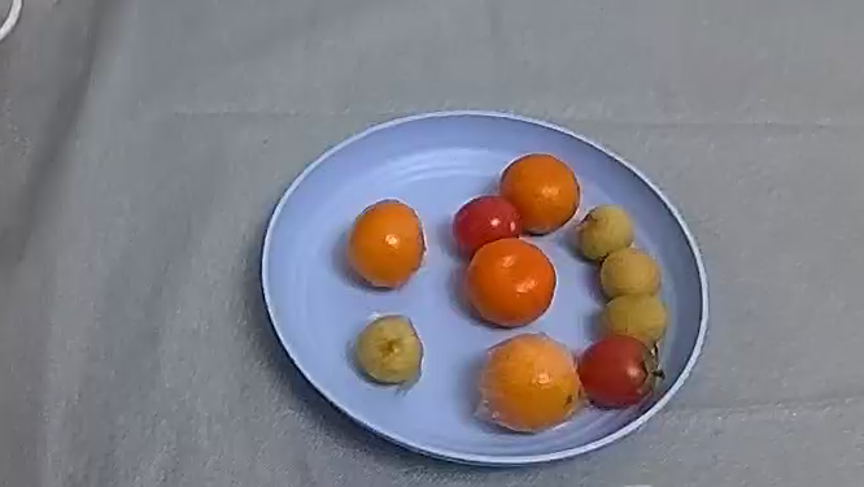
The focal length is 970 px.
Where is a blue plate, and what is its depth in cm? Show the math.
Position in the image: (428, 164)
Edges: (264, 288), (705, 288)
Size in pixels = 705 - 264 = 441 px
Actual size ~ 19.3 cm
Distance from the camera = focal length * actual size / size in pixels = 970 * 19.3 / 441 = 42.5 cm
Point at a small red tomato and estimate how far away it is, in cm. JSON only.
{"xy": [487, 217], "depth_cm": 42.2}
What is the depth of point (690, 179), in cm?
46.9
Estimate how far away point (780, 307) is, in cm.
41.2
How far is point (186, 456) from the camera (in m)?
0.38
